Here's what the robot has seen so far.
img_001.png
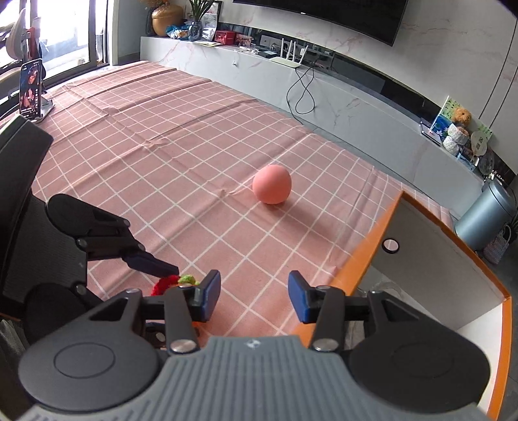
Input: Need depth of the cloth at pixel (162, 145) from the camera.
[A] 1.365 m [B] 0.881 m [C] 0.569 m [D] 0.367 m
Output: D
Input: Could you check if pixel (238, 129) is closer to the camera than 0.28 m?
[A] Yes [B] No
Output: B
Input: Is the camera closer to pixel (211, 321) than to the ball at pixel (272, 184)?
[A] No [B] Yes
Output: B
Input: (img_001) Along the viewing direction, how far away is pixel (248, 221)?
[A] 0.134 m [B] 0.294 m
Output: B
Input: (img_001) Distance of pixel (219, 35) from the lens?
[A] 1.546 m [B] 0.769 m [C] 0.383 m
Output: A
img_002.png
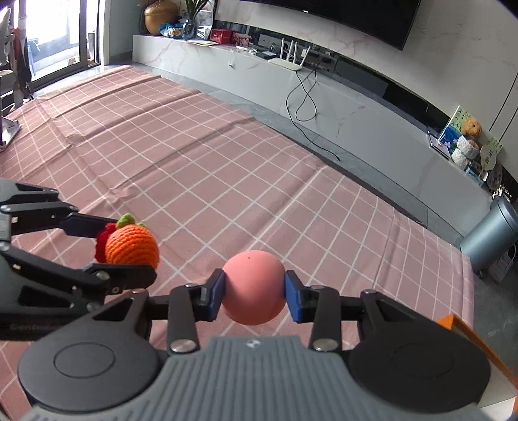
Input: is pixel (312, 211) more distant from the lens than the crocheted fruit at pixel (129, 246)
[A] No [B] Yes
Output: B
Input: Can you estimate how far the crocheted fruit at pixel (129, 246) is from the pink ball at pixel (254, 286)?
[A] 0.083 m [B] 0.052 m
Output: A
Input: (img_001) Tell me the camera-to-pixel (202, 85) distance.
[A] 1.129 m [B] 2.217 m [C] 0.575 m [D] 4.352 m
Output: C
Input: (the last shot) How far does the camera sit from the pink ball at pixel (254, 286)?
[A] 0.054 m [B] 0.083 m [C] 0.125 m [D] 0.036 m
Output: C
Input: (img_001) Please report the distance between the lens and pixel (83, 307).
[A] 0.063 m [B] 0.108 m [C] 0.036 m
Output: B
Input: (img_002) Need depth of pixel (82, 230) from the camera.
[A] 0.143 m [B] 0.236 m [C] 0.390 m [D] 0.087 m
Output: A
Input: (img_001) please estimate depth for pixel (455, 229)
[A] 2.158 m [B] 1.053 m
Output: B
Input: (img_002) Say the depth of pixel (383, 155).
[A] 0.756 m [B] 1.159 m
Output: B
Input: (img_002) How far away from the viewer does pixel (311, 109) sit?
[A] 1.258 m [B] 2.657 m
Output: A
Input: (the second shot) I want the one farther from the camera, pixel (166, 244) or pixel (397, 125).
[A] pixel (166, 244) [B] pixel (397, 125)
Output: B
